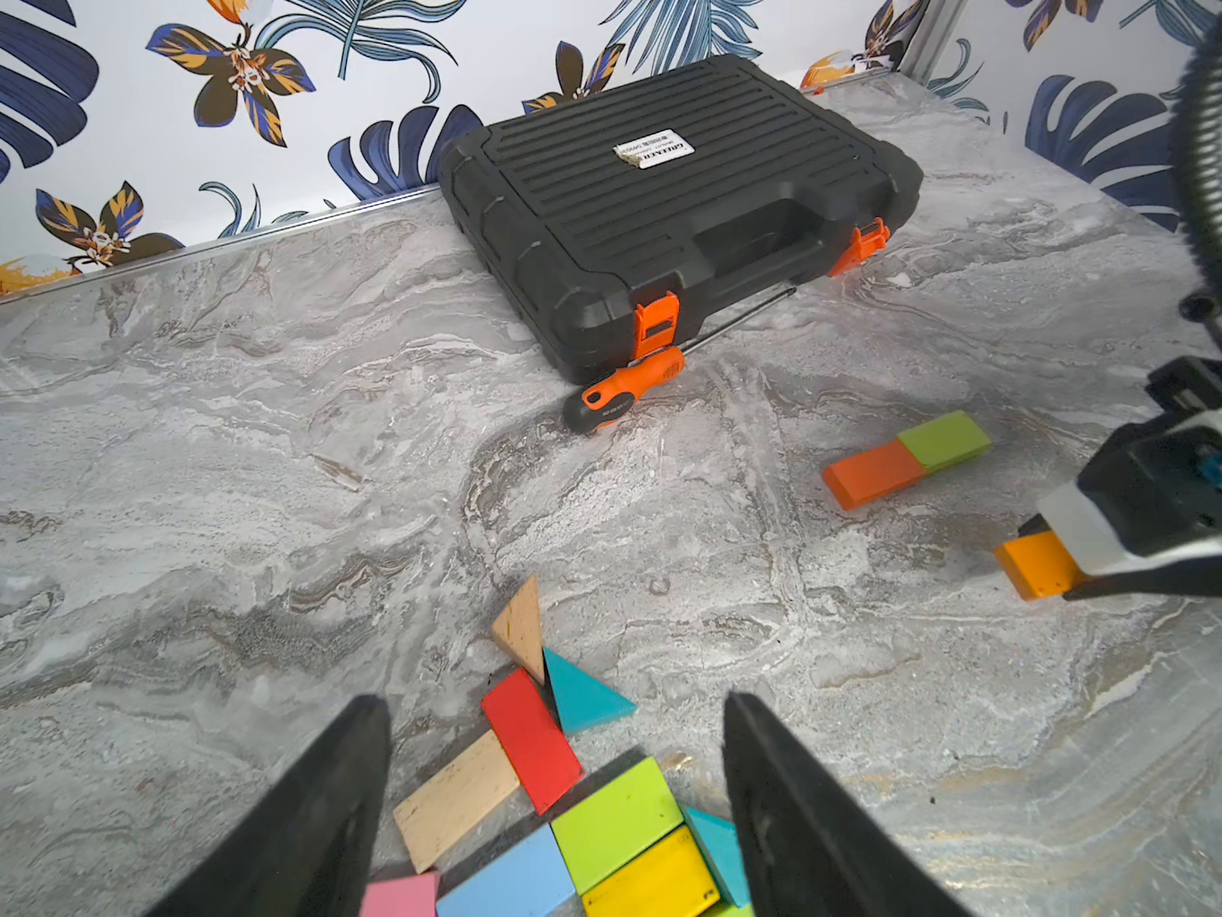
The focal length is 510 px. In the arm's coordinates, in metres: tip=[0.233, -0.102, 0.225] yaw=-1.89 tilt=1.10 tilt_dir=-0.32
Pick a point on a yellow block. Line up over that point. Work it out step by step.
Yellow block: pixel (667, 883)
Going straight down, the gripper lands at: (560, 792)
Gap right in the picture ≈ 0.051 m
Gap up in the picture ≈ -0.034 m
Picture right, in the arm's axes = (cos(yaw), sin(yaw)) = (cos(-1.89), sin(-1.89)) = (-0.314, -0.949)
Picture up, in the arm's axes = (-sin(yaw), cos(yaw)) = (0.949, -0.314)
Move = gap right · picture right + gap up · picture up = 0.051 · (-0.314, -0.949) + (-0.034) · (0.949, -0.314) = (-0.048, -0.038) m
New position = tip + move = (0.233, -0.102) + (-0.048, -0.038) = (0.185, -0.140) m
Length of the move = √((-0.048)² + (-0.038)²) = 0.061 m
Already lined up (within 0.02 m)? 0.061 ≥ 0.02, so no
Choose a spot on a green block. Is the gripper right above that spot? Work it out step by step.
Green block: pixel (625, 816)
Going straight down, the gripper lands at: (560, 792)
Gap right in the picture ≈ 0.033 m
Gap up in the picture ≈ -0.009 m
Picture right, in the arm's axes = (cos(yaw), sin(yaw)) = (cos(-1.89), sin(-1.89)) = (-0.314, -0.949)
Picture up, in the arm's axes = (-sin(yaw), cos(yaw)) = (0.949, -0.314)
Move = gap right · picture right + gap up · picture up = 0.033 · (-0.314, -0.949) + (-0.009) · (0.949, -0.314) = (-0.019, -0.028) m
New position = tip + move = (0.233, -0.102) + (-0.019, -0.028) = (0.214, -0.130) m
Length of the move = √((-0.019)² + (-0.028)²) = 0.034 m
Lined up (within 0.02 m)? 0.034 ≥ 0.02, so no
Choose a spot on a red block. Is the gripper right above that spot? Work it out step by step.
Red block: pixel (539, 753)
Going straight down, the gripper lands at: (560, 792)
Gap right in the picture ≈ -0.011 m
Gap up in the picture ≈ 0.016 m
Picture right, in the arm's axes = (cos(yaw), sin(yaw)) = (cos(-1.89), sin(-1.89)) = (-0.314, -0.949)
Picture up, in the arm's axes = (-sin(yaw), cos(yaw)) = (0.949, -0.314)
Move = gap right · picture right + gap up · picture up = -0.011 · (-0.314, -0.949) + 0.016 · (0.949, -0.314) = (0.019, 0.005) m
New position = tip + move = (0.233, -0.102) + (0.019, 0.005) = (0.252, -0.097) m
Length of the move = √(0.019² + 0.005²) = 0.01965 m
Lined up (within 0.02 m)? 0.01965 < 0.02, so yes
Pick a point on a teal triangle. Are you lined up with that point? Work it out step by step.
Teal triangle: pixel (590, 704)
Going straight down, the gripper lands at: (560, 792)
Gap right in the picture ≈ 0.017 m
Gap up in the picture ≈ 0.038 m
Picture right, in the arm's axes = (cos(yaw), sin(yaw)) = (cos(-1.89), sin(-1.89)) = (-0.314, -0.949)
Picture up, in the arm's axes = (-sin(yaw), cos(yaw)) = (0.949, -0.314)
Move = gap right · picture right + gap up · picture up = 0.017 · (-0.314, -0.949) + 0.038 · (0.949, -0.314) = (0.031, -0.028) m
New position = tip + move = (0.233, -0.102) + (0.031, -0.028) = (0.264, -0.130) m
Length of the move = √(0.031² + (-0.028)²) = 0.042 m
Lined up (within 0.02 m)? 0.042 ≥ 0.02, so no
